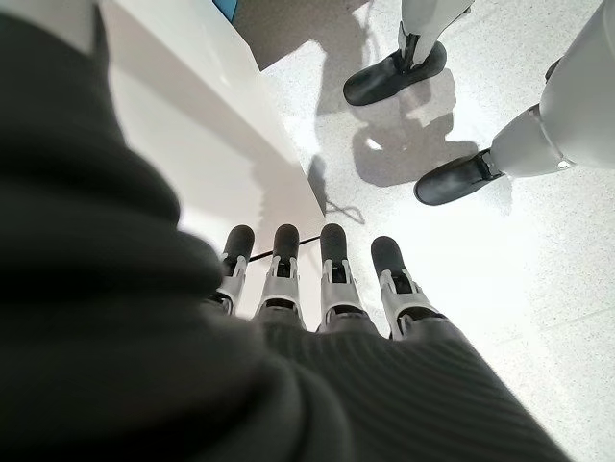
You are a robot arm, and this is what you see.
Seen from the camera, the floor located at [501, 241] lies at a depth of 49.3 centimetres.
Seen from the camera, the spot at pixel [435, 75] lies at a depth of 51.9 centimetres.
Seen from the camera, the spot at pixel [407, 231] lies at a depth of 53.6 centimetres.
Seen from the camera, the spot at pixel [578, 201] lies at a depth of 45.7 centimetres.
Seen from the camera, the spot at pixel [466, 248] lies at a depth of 50.9 centimetres.
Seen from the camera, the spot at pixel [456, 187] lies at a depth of 47.3 centimetres.
